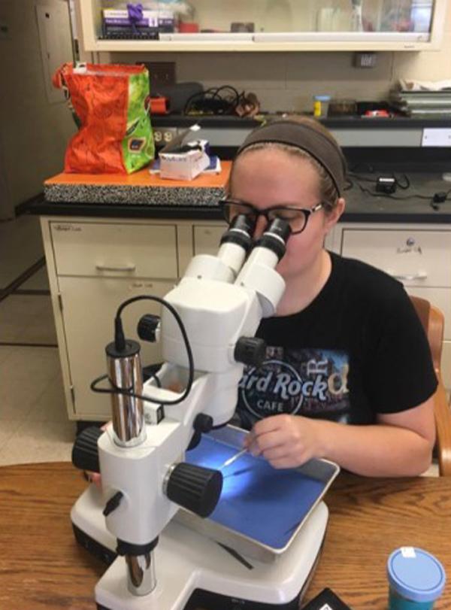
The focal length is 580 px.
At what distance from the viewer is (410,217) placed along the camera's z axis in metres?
1.97

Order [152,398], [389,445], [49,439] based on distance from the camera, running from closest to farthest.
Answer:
1. [152,398]
2. [389,445]
3. [49,439]

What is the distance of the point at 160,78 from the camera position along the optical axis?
8.56ft

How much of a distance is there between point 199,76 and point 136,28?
0.40m

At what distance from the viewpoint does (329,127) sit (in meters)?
2.42

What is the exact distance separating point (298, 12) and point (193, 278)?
220 centimetres

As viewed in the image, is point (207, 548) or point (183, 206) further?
point (183, 206)

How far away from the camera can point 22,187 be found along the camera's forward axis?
5.49m

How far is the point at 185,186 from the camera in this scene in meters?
1.94

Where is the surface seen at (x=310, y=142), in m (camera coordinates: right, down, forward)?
(0.14, -0.26, 0.94)

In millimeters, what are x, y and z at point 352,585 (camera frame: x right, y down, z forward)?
(159, 351, 727)

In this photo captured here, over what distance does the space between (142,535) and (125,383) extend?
0.54 feet

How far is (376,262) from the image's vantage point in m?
2.09

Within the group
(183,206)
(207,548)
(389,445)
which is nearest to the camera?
(207,548)

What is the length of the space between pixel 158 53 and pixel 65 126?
13.9ft

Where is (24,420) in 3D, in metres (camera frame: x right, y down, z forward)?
(-0.87, 0.50, 2.52)

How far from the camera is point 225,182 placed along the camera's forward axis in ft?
6.54

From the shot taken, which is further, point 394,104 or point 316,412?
point 394,104

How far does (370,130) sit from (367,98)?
0.27 metres

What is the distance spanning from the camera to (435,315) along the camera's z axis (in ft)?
4.39

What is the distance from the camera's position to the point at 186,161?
2.01 m

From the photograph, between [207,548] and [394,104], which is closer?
[207,548]

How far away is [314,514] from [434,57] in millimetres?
2322
